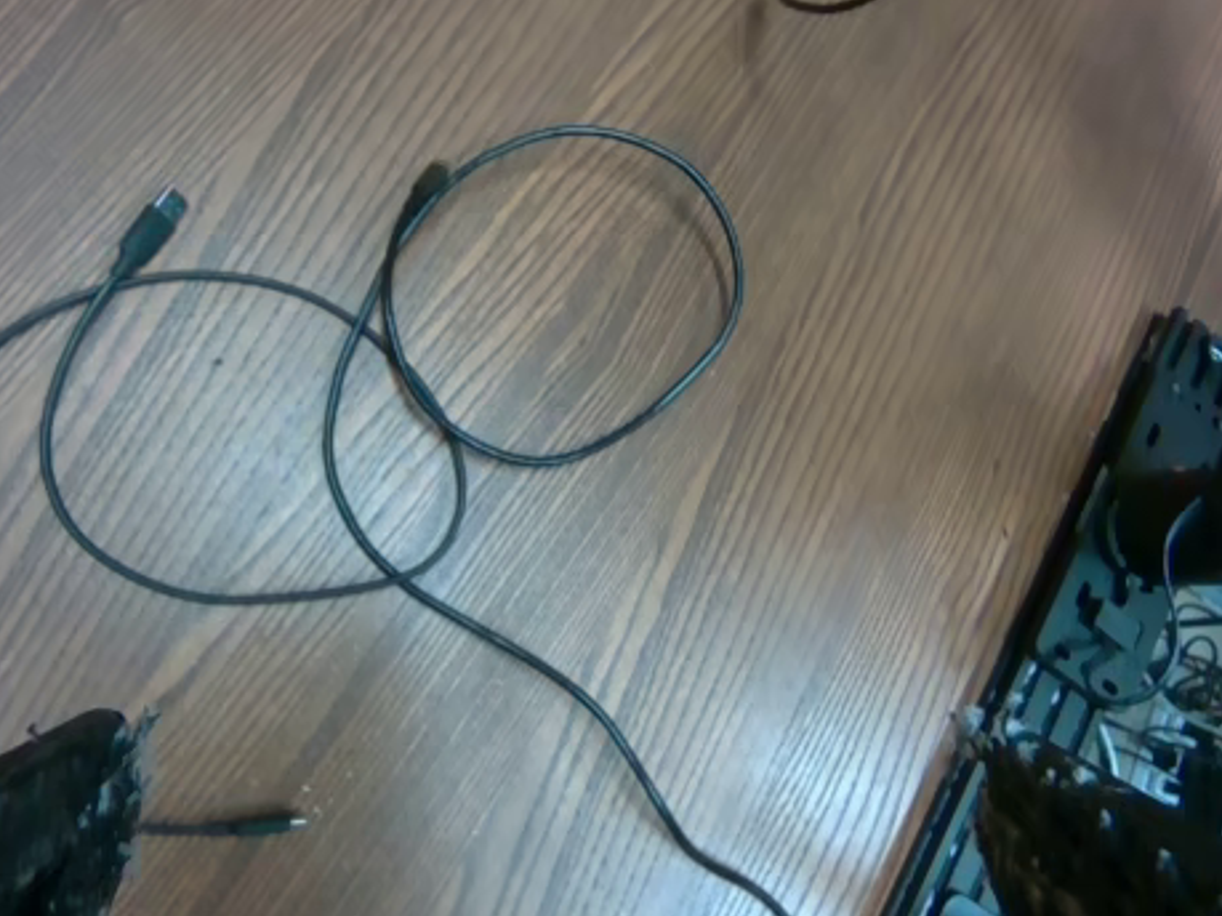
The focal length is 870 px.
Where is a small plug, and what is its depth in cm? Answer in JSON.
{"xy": [155, 222], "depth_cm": 40.4}
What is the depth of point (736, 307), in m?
0.48
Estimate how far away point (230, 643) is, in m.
0.39
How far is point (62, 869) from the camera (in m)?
0.08
